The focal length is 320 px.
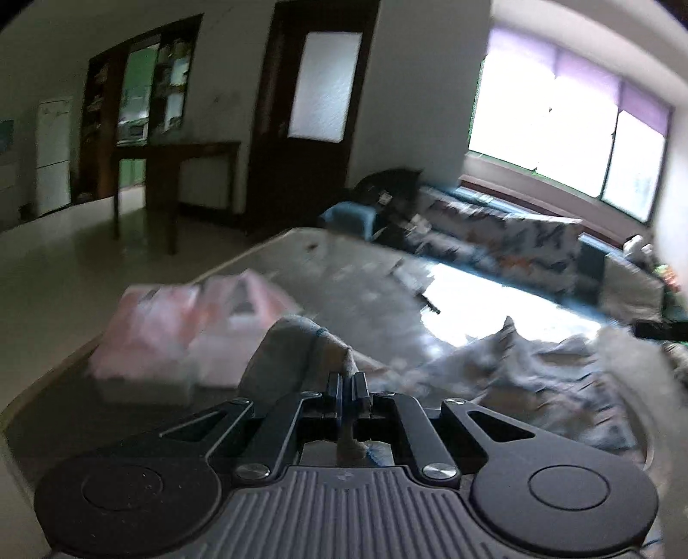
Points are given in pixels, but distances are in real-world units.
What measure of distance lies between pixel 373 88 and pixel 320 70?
0.515 metres

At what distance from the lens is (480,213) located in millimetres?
1725

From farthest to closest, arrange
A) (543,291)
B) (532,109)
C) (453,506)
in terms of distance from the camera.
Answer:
(532,109), (543,291), (453,506)

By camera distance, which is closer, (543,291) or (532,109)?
(543,291)

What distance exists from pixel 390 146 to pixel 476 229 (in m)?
0.825

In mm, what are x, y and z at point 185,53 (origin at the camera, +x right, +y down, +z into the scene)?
(-1776, -2724, 2334)

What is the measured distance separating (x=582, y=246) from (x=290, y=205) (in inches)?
87.05

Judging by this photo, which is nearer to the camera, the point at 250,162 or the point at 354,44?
the point at 354,44

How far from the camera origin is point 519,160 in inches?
86.30

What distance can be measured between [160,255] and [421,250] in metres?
1.719

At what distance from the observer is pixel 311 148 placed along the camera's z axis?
2331mm

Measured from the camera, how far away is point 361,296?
570 mm

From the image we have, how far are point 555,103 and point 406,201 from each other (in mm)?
1650

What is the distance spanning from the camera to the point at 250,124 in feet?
7.344

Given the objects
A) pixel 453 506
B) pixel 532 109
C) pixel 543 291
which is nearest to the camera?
pixel 453 506

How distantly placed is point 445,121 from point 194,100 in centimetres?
235.9

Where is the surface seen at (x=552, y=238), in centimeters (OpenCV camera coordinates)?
(117.7, -38.2, 157.3)

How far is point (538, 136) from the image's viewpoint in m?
2.023

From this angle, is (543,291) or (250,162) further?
(250,162)

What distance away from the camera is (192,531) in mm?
42

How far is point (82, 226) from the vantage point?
2.170 m

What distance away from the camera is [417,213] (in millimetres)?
1872

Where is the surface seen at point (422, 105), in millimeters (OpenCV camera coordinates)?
(483, -1306, 1791)
